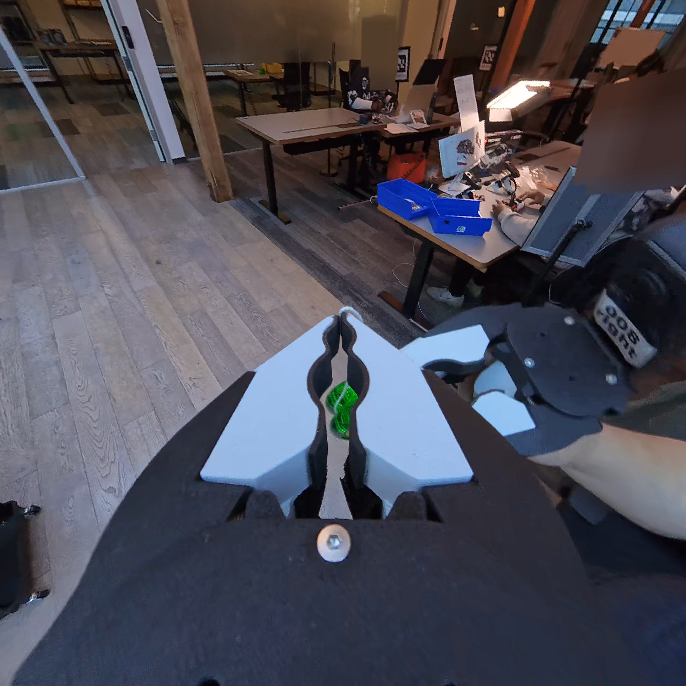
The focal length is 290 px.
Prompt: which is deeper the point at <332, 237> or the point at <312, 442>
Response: The point at <332, 237>

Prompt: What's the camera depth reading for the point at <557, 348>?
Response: Roughly 0.6 feet

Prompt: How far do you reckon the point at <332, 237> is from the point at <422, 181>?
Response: Roughly 6.2 feet

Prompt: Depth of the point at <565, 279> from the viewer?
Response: Roughly 4.9 feet

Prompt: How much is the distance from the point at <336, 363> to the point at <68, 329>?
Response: Roughly 5.6 feet

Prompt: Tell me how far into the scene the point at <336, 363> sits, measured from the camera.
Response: Roughly 5.8 feet

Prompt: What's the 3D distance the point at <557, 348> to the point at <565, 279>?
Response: Roughly 5.5 feet

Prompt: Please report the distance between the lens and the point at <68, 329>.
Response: Roughly 6.0 feet

